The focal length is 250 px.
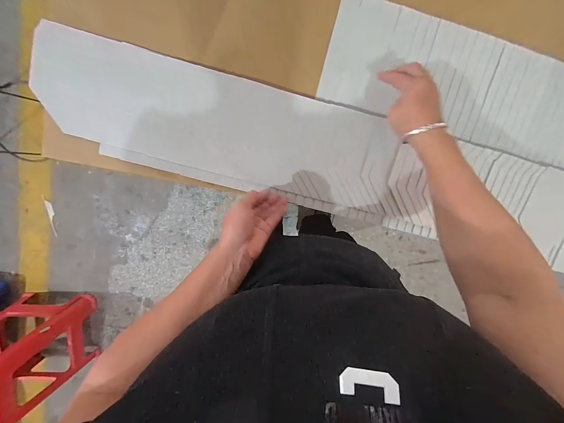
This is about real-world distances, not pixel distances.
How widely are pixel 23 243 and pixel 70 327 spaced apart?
1.560 ft

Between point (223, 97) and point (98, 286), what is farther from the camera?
point (98, 286)

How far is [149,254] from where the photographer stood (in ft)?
4.330

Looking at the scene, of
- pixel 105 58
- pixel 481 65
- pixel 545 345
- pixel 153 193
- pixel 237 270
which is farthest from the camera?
pixel 153 193

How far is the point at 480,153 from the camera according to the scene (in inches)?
18.39

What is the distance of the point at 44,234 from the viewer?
51.04 inches

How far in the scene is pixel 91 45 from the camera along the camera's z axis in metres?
0.395

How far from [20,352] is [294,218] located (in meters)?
1.273

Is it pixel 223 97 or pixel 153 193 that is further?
pixel 153 193

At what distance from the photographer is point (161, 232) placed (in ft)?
4.274

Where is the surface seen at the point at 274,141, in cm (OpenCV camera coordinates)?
(-1.3, -12.6, 45.2)

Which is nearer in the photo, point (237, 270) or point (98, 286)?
point (237, 270)

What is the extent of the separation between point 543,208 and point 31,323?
7.059 ft

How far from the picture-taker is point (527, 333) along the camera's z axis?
235 mm

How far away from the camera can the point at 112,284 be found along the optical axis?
1.332 m

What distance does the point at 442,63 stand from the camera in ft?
1.464

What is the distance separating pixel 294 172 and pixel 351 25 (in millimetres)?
272

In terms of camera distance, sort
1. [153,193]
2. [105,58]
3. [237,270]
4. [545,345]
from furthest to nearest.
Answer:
[153,193], [105,58], [237,270], [545,345]

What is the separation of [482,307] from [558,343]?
0.232 ft

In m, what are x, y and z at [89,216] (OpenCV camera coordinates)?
(-0.993, 0.024, 1.288)

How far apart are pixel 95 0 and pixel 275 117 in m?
0.338

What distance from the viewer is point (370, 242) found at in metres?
1.299

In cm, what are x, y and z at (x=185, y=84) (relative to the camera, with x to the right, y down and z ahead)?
(-16.1, -21.1, 41.5)
